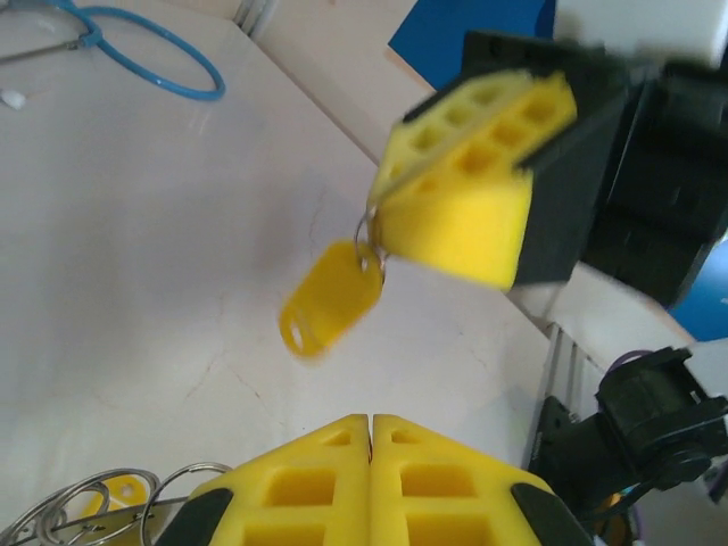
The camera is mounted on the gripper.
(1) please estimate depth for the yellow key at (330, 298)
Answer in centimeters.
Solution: 12.3 cm
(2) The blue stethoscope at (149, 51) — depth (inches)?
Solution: 19.2 in
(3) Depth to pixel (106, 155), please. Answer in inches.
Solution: 13.4 in
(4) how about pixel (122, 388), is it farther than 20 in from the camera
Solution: no
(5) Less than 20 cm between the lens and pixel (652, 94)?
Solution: yes
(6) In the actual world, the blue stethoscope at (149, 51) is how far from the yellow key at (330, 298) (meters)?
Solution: 0.498 m
